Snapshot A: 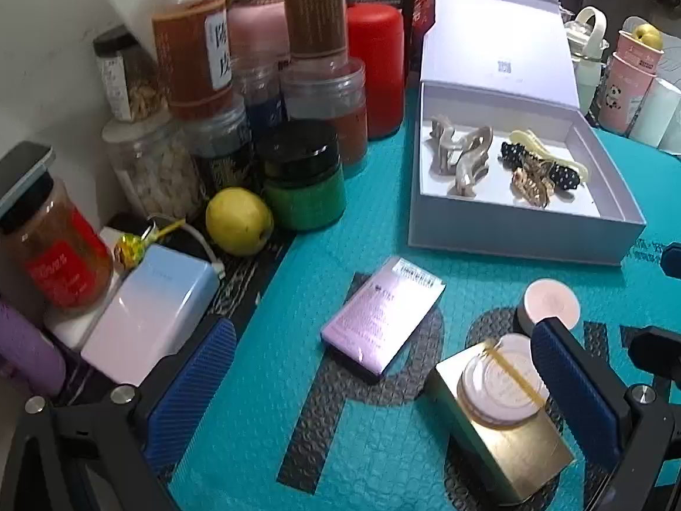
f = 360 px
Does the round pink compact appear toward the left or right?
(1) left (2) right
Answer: (2)
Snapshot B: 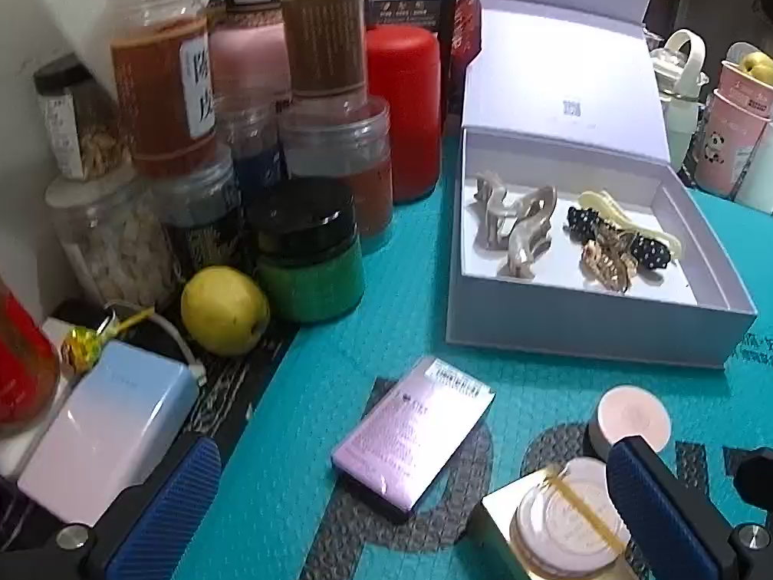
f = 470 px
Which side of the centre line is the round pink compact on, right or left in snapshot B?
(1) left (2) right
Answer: (2)
